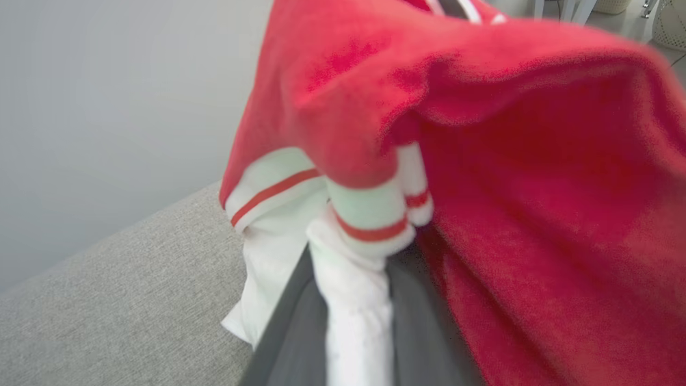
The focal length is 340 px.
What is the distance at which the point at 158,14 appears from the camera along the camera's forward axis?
1.266 ft

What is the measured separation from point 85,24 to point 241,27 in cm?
18.0

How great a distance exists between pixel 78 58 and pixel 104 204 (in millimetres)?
202

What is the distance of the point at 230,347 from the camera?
0.640ft

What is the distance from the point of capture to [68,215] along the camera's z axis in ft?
1.47

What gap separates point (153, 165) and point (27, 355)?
1.069 feet

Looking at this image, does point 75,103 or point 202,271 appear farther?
point 75,103

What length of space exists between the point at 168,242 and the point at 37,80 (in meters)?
0.27

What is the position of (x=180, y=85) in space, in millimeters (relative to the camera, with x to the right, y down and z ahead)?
(-220, -145, 445)

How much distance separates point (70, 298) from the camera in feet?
0.76

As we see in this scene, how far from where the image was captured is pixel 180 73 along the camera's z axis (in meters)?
0.44

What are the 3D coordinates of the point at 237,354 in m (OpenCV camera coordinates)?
(-0.060, 0.092, 0.191)

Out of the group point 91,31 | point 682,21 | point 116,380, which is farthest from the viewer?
point 682,21

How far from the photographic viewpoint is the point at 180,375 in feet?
0.60

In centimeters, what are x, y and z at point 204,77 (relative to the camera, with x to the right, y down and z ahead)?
(-19.2, -16.1, 46.0)

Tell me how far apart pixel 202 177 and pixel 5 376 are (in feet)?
1.23

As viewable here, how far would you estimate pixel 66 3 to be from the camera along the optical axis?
33.1 cm

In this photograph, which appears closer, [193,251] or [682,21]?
[193,251]

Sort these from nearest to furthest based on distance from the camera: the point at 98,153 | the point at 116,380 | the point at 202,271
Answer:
the point at 116,380
the point at 202,271
the point at 98,153

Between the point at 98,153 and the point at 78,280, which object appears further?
the point at 98,153

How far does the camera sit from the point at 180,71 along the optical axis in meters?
0.44

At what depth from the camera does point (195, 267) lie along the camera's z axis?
24.2 cm

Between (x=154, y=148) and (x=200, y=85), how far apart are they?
11.1 cm
